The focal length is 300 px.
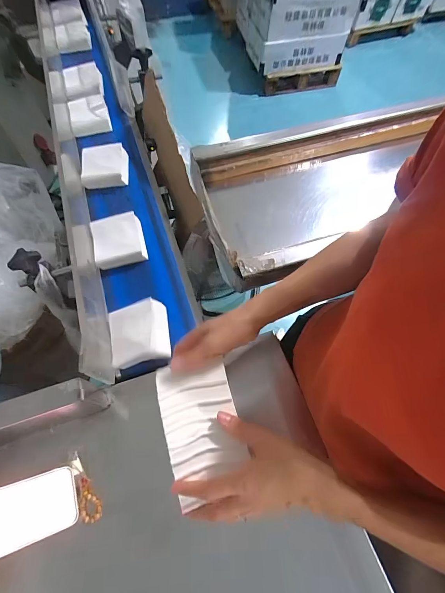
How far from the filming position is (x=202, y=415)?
0.375 meters

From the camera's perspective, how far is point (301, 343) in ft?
1.551

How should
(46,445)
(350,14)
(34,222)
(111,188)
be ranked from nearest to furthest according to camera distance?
(46,445), (111,188), (34,222), (350,14)

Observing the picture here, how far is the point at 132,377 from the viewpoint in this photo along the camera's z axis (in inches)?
18.88

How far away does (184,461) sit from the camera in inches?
13.84

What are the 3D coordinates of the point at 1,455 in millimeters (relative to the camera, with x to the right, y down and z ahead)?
(-327, 237, 418)

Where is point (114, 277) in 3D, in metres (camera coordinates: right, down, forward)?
(-0.209, -0.031, 0.562)

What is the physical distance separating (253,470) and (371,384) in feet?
0.511

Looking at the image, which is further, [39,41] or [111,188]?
[39,41]

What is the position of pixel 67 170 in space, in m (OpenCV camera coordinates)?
(-0.336, -0.264, 0.639)

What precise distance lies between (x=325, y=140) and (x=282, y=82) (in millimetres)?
2138

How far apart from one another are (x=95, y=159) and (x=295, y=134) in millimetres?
425

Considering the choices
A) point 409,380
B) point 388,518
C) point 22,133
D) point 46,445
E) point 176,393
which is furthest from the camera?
point 22,133

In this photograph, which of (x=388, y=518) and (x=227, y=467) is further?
(x=227, y=467)

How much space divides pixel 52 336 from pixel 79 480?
57.5 cm

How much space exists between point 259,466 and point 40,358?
78.8 centimetres

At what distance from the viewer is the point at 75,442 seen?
435 mm

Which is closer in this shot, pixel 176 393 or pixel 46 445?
pixel 176 393

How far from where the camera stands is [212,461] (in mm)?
352

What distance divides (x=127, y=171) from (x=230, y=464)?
0.611m

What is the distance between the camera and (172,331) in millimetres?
571

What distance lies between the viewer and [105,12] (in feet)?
2.952

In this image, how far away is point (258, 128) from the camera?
8.446 ft
